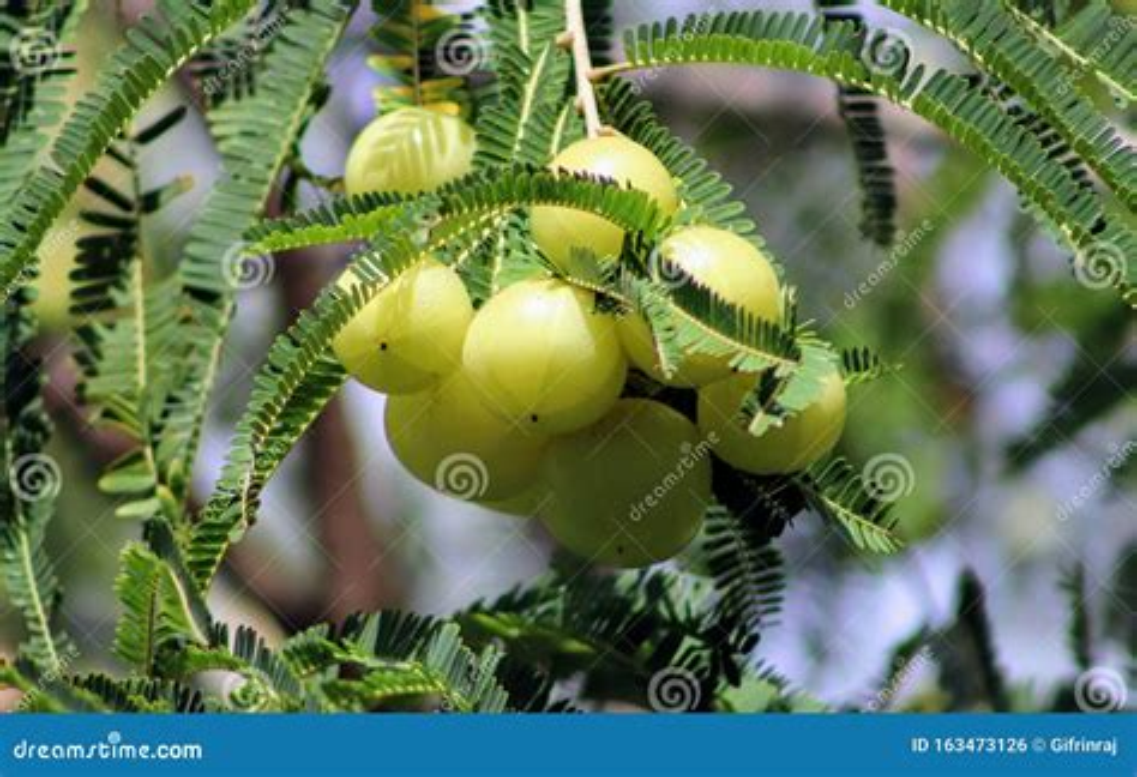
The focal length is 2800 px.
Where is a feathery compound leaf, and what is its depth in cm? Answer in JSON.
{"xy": [329, 315], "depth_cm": 49.2}
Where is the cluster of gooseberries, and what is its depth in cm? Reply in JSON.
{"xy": [564, 363], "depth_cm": 49.1}
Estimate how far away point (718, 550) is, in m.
0.552
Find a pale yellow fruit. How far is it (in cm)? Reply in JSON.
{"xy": [629, 485], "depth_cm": 51.6}
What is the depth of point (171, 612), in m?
0.494
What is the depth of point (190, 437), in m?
0.573
